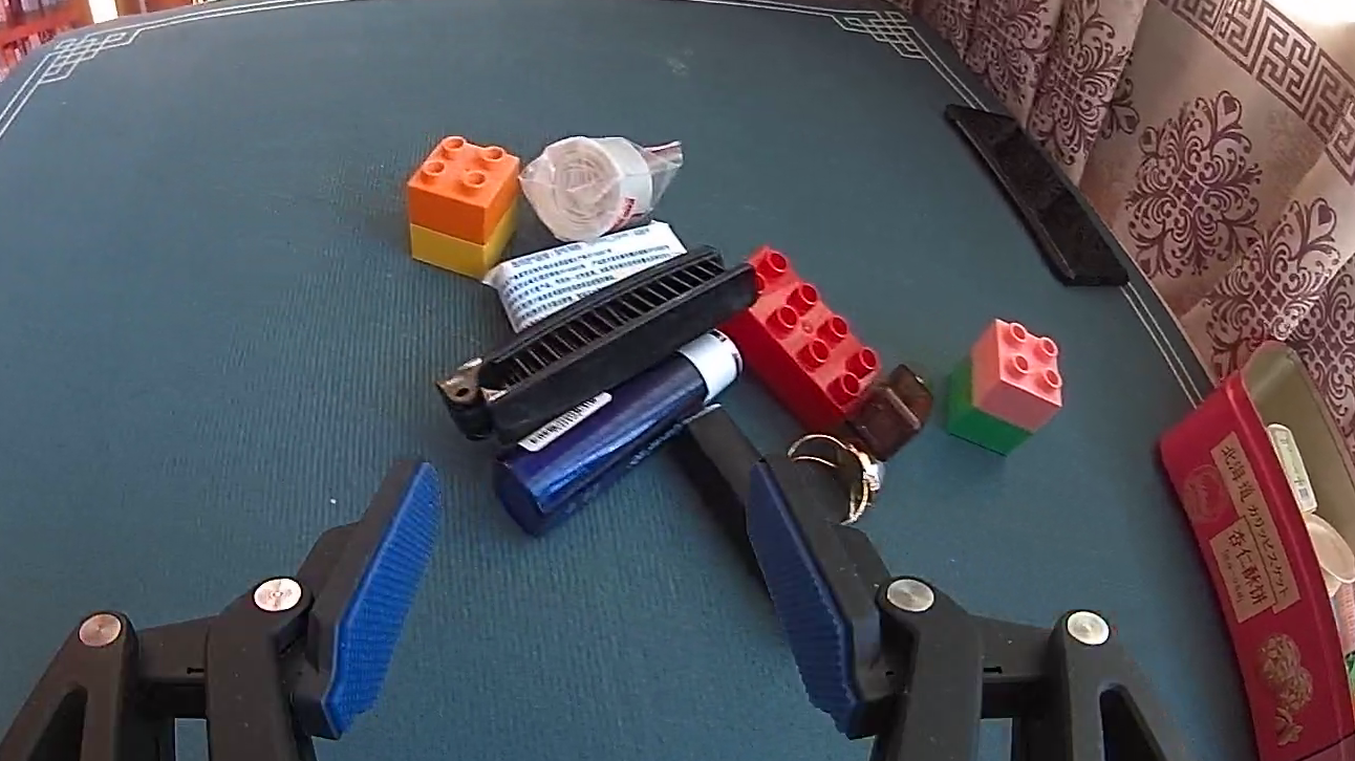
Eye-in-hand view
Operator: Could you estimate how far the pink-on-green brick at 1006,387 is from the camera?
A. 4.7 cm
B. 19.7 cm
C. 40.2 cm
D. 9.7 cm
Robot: B
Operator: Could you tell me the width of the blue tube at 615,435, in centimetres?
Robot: 2.3 cm
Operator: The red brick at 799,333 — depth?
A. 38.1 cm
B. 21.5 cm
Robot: B
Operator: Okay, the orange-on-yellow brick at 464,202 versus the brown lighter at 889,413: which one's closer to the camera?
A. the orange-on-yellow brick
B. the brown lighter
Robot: B
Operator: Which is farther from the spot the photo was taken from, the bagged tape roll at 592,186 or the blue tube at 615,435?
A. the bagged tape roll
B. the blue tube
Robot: A
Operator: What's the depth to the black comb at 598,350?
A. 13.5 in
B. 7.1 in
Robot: B
